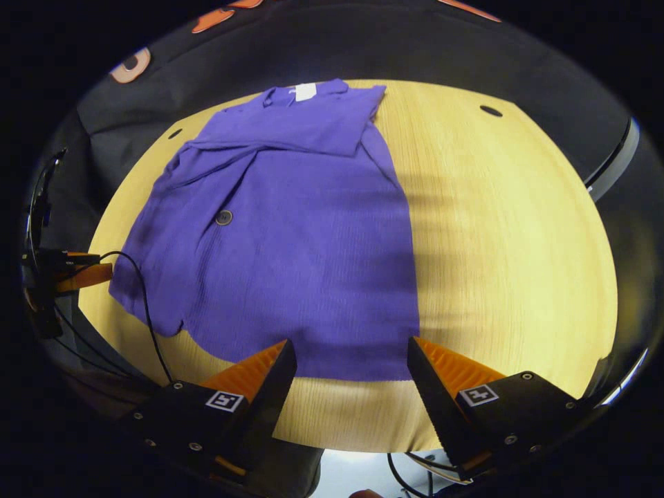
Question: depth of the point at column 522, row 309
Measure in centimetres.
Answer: 14.7

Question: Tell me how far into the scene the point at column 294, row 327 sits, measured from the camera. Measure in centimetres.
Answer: 16.7

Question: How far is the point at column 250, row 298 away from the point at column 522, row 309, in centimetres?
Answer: 25.6

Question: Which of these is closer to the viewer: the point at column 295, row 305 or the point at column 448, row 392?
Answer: point at column 448, row 392

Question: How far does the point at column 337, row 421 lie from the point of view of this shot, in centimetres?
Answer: 13.1

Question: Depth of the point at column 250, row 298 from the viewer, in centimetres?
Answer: 18.1

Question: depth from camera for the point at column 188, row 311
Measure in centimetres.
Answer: 17.9

